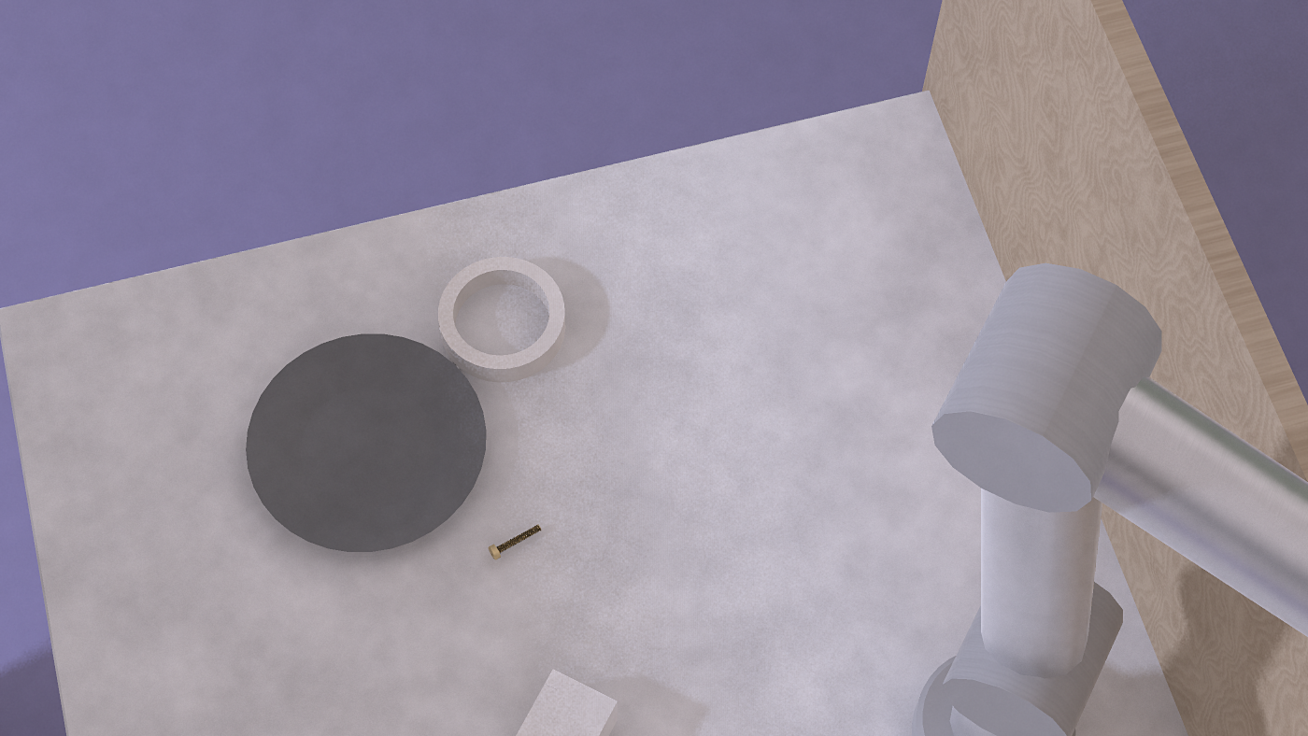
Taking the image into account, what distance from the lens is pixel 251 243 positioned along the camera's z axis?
106.76 inches

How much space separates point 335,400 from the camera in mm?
1674

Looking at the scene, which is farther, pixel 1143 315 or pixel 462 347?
pixel 462 347

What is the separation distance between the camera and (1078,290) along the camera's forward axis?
3.524ft

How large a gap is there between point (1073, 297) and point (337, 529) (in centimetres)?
72.3

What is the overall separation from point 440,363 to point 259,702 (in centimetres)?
29.6

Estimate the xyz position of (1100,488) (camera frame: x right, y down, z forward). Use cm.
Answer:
(22.6, 6.1, 108.7)

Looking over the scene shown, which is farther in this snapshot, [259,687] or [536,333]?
[536,333]

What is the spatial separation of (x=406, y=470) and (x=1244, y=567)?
744 millimetres

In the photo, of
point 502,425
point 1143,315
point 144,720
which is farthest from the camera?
point 502,425

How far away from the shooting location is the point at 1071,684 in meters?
1.353

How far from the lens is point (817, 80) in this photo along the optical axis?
2829mm

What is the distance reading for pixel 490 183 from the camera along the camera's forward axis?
275.4 centimetres

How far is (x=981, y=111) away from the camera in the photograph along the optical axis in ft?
5.532

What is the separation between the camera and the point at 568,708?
152.5cm

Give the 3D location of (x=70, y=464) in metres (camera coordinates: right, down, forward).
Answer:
(-0.449, 0.074, 1.651)

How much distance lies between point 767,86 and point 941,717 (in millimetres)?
1433
